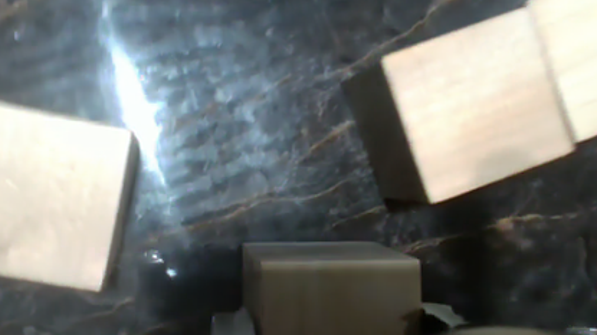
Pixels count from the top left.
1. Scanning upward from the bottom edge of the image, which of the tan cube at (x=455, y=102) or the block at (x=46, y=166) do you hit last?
the tan cube
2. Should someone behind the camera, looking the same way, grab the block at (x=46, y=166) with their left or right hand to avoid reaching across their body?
left
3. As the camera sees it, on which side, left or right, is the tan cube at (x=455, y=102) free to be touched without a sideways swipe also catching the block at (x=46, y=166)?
right
